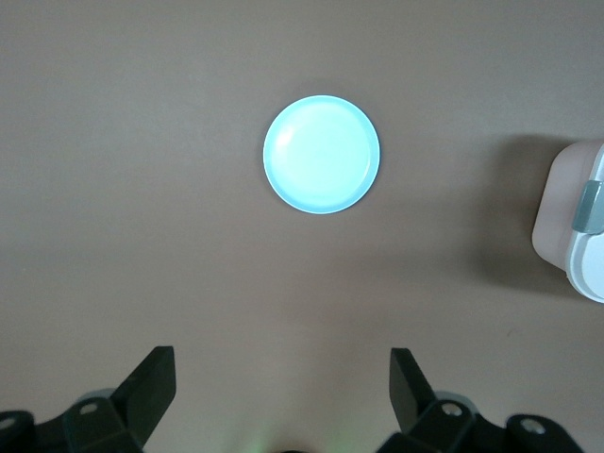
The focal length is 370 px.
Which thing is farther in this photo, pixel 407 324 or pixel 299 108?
pixel 407 324

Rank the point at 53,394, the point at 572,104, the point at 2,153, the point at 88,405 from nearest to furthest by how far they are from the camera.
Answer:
the point at 88,405 < the point at 572,104 < the point at 2,153 < the point at 53,394

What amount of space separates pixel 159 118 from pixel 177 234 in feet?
0.645

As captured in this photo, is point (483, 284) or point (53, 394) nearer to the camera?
point (483, 284)

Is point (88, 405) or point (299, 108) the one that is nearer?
point (88, 405)

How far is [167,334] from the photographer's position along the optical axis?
67.5cm

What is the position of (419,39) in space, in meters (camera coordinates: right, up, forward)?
(0.177, 0.295, 0.560)

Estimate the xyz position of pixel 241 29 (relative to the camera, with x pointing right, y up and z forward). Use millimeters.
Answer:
(-100, 315, 569)

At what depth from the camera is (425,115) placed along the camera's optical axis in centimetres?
58.1

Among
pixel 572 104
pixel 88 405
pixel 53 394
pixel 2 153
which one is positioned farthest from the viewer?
pixel 53 394

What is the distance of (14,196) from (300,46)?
0.557 m

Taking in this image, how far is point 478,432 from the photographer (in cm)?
10.0

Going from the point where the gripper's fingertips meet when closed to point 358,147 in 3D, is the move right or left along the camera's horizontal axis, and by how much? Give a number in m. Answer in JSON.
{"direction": "right", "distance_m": 0.096}

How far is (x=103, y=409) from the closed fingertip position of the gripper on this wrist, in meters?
0.077

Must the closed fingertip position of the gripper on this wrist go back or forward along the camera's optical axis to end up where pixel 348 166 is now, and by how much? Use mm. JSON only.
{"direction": "forward", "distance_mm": 433}

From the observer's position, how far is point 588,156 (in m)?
0.484

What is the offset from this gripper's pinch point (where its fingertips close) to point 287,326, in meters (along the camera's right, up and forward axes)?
(-0.022, -0.111, 0.497)

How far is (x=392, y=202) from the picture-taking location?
61.1cm

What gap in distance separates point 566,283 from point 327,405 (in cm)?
47.8

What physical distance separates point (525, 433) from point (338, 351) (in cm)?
59.8

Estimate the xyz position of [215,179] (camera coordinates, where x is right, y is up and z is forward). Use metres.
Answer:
(-0.151, 0.086, 0.616)

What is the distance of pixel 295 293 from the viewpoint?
0.649 m

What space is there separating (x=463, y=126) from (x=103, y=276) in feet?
2.207

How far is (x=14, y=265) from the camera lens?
26.08 inches

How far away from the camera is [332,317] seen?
655 mm

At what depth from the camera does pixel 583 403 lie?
665mm

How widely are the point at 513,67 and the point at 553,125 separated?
0.366 ft
